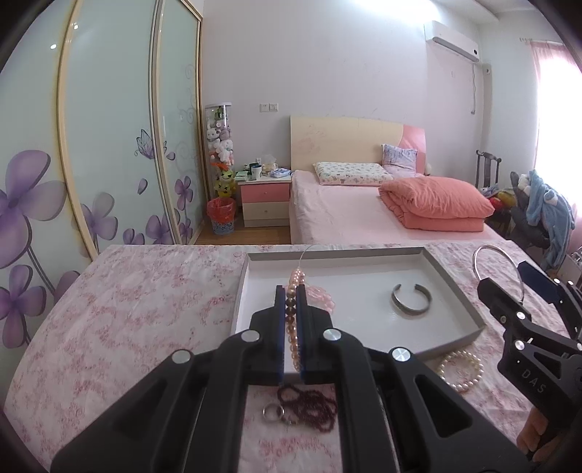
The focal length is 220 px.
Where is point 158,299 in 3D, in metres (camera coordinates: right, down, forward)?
(-0.211, 0.099, 0.303)

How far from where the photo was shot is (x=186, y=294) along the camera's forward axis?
31.9 centimetres

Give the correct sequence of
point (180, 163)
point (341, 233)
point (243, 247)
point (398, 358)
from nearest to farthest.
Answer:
1. point (398, 358)
2. point (243, 247)
3. point (341, 233)
4. point (180, 163)

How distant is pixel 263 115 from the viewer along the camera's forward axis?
1920 mm

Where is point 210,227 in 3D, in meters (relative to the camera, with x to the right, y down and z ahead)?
(-0.788, -0.102, 2.120)

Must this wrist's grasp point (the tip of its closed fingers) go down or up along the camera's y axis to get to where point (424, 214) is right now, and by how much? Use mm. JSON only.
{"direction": "up", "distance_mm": 163}

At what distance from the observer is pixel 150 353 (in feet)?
0.707

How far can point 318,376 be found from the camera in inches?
2.55

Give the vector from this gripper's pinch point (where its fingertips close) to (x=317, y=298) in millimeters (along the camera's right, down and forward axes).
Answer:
(39, 51, 173)

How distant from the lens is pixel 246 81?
68.36 inches

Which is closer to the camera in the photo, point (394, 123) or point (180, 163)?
point (180, 163)

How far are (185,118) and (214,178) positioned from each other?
656 mm

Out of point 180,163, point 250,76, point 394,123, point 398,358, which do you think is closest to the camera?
point 398,358

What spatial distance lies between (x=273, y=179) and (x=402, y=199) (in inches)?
43.72

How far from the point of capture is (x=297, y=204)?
4.995 ft

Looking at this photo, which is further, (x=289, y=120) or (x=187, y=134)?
(x=289, y=120)

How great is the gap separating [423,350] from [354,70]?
2391mm

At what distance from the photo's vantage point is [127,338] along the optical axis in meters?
0.228

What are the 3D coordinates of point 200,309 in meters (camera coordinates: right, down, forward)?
(-0.130, 0.104, 0.294)

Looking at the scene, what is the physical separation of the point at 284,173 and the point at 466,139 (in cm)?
242.1

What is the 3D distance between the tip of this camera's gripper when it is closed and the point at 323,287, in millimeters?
214

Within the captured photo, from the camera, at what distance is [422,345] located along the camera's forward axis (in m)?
0.227

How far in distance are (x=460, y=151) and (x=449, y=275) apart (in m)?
2.875

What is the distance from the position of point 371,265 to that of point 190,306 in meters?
0.302

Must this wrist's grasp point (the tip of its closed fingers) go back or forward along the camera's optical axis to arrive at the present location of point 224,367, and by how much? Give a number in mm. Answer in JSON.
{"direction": "back", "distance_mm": 71}

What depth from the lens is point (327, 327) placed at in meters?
0.085

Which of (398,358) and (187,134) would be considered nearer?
(398,358)
